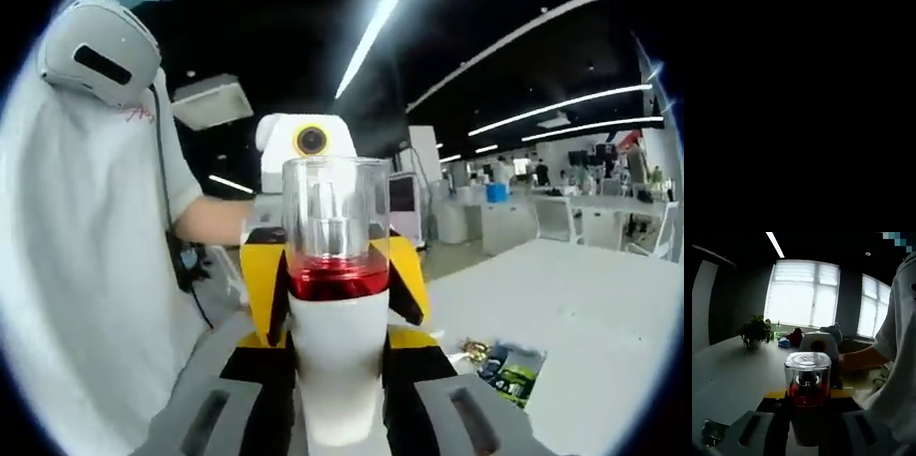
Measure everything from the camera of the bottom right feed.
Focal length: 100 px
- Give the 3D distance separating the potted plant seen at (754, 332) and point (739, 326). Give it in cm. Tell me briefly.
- About 209 cm.
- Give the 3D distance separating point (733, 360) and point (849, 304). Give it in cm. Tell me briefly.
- About 253 cm.
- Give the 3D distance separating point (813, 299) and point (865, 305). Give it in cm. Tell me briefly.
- About 143 cm.
